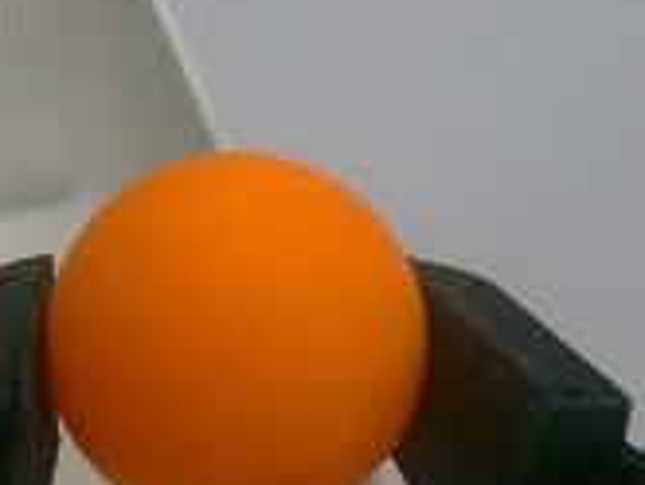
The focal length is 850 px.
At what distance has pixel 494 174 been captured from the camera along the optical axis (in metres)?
0.32

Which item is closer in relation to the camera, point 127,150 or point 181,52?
point 181,52

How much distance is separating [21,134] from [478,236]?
0.507ft

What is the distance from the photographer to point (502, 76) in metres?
0.35

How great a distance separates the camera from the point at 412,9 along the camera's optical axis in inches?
14.49

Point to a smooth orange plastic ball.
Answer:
(236, 338)

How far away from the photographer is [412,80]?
1.123 ft

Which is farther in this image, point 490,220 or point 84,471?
point 490,220

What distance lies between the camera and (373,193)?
30.3 centimetres

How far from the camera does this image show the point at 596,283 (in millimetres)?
302

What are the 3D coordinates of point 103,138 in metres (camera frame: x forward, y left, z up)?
(0.242, 0.063, 0.030)

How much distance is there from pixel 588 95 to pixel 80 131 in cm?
20.5

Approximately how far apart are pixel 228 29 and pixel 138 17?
145mm

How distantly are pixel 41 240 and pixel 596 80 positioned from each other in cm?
22.9

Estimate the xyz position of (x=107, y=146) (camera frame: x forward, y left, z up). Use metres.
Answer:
(0.240, 0.062, 0.028)

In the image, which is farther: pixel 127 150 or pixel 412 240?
pixel 412 240

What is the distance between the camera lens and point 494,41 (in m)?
0.37

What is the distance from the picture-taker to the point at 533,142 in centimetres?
33.6
